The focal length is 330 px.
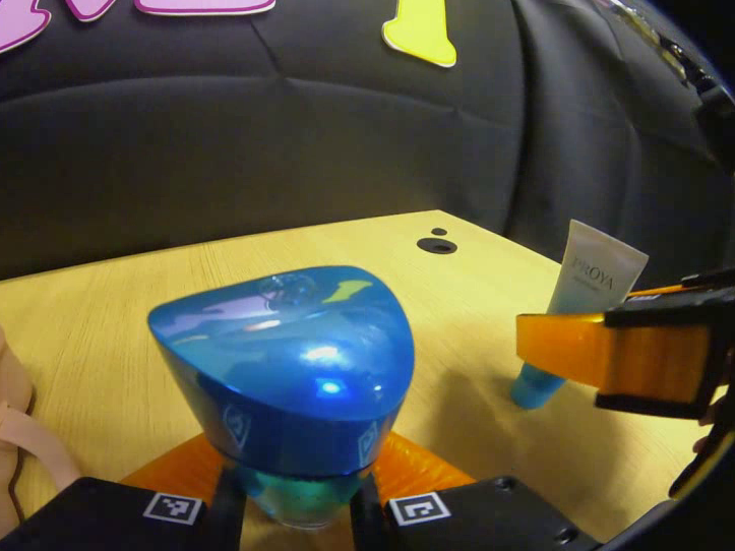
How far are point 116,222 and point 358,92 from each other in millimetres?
351

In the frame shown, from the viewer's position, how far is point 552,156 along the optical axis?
1.992 ft

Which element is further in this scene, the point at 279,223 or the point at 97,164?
the point at 279,223

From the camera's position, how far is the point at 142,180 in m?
0.28

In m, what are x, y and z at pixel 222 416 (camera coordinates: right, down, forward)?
(-0.030, 0.035, 0.060)

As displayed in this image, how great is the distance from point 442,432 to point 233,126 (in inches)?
14.76

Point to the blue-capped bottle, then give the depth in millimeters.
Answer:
(288, 379), 59 millimeters

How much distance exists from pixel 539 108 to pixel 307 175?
1.924ft

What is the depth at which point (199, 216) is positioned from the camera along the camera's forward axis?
348 millimetres

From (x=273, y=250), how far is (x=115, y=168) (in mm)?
216

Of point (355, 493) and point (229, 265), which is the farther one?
point (229, 265)

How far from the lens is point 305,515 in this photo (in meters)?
0.09

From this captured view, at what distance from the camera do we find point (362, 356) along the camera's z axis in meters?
0.07

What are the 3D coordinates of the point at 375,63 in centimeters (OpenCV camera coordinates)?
(2.7, -32.0, 35.6)

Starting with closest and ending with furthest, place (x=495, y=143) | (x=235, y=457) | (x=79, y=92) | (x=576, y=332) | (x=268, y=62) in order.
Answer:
(x=235, y=457) < (x=576, y=332) < (x=79, y=92) < (x=268, y=62) < (x=495, y=143)

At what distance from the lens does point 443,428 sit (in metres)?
0.18

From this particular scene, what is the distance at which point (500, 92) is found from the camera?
0.52 meters

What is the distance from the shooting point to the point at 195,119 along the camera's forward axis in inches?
10.90
